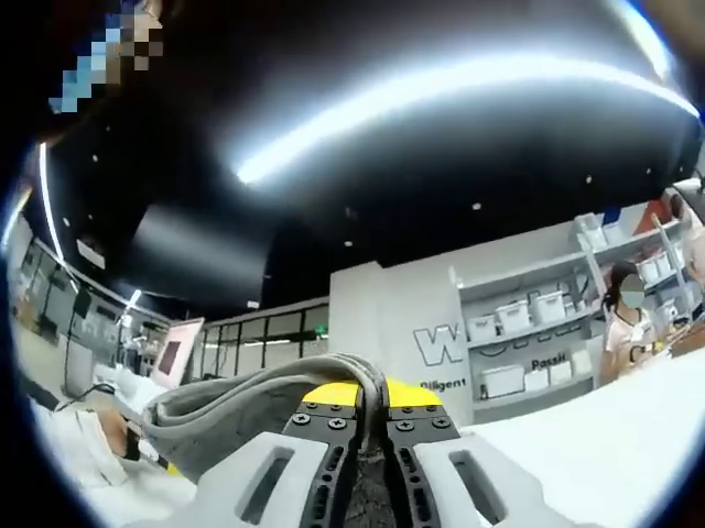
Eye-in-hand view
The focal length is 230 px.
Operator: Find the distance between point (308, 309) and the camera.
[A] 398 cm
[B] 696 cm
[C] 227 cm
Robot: A
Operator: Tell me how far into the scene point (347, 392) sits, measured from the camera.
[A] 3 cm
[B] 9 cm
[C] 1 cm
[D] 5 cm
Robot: B
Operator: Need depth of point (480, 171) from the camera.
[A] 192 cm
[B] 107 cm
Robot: A
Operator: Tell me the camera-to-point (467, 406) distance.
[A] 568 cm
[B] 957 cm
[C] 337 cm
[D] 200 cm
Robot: D
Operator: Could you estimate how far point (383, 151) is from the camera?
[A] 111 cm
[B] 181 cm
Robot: B
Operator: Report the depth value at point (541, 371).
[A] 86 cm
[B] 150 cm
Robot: B
